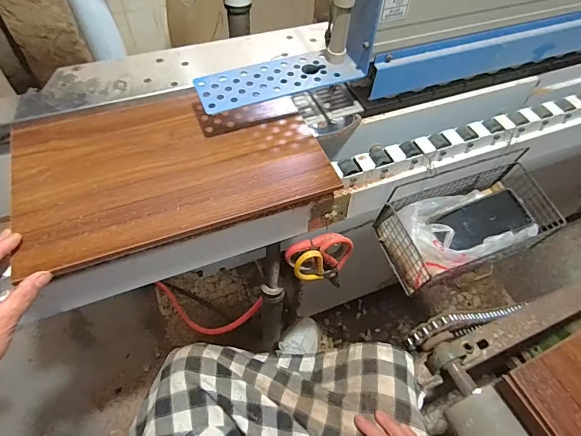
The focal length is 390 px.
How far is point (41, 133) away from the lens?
1.743 ft

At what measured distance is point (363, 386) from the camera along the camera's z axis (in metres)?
0.544

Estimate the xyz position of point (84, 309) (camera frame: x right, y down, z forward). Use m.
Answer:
(-0.693, 0.308, 1.323)

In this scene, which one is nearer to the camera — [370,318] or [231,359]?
[231,359]

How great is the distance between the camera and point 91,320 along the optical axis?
131.3 cm

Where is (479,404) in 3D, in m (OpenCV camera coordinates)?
(0.281, 0.278, 0.571)

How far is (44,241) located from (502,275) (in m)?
1.582

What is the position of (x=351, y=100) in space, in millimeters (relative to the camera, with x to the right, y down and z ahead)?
(96, -184, 612)

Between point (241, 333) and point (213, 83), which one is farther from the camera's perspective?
point (241, 333)

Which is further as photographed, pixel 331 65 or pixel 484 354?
pixel 484 354

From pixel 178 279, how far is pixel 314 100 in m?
1.005

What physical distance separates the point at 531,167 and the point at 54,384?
1582 mm

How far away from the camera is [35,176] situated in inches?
19.30

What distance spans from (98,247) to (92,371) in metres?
1.035

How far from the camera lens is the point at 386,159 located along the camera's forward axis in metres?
0.546

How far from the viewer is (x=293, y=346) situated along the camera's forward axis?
3.147 feet

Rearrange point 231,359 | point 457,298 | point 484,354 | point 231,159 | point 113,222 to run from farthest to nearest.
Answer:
point 457,298, point 484,354, point 231,359, point 231,159, point 113,222

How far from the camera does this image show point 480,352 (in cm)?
69.4

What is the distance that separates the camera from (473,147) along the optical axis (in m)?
0.594

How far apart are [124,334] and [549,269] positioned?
162.9 cm

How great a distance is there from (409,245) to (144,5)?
6.604 ft

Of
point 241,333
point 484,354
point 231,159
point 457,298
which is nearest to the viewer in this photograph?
point 231,159

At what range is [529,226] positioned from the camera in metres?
0.637
